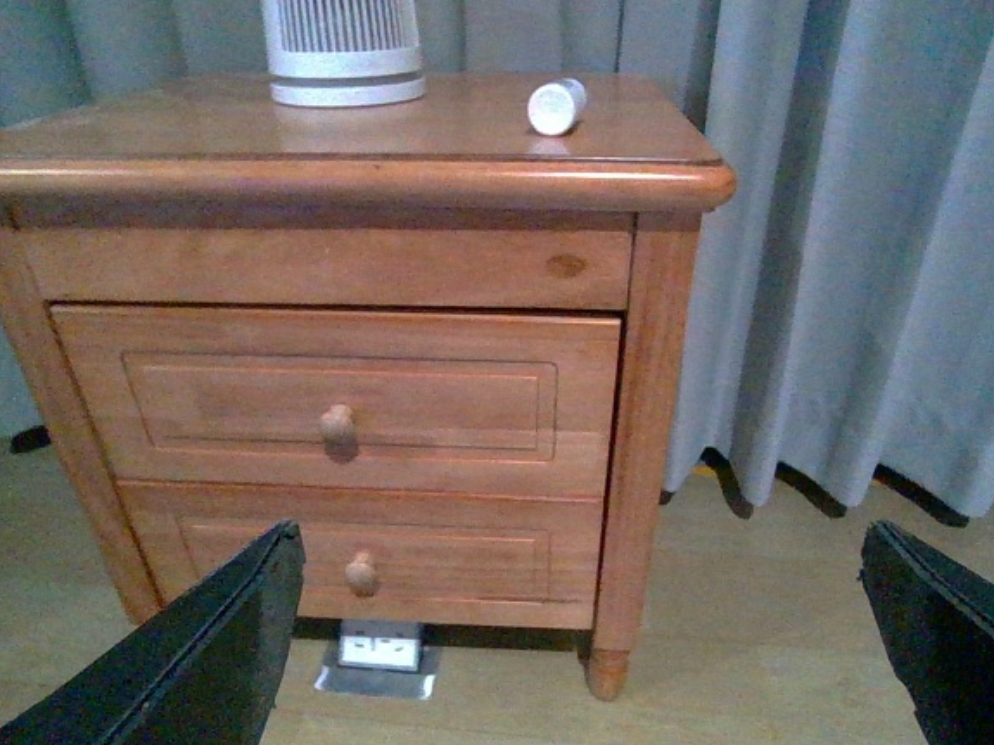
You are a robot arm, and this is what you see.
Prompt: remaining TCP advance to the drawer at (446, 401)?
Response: about 34.2cm

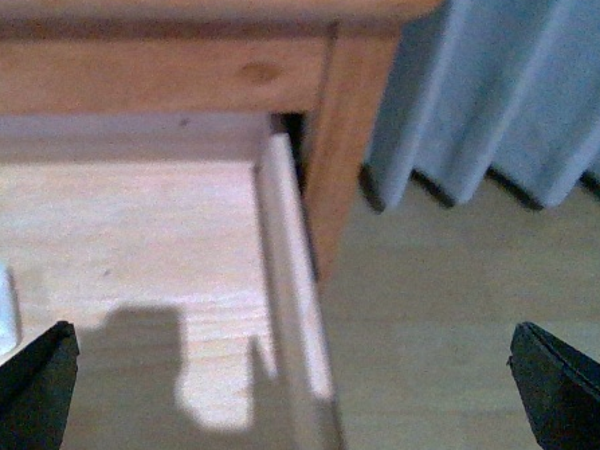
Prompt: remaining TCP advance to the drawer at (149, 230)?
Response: about 25.3cm

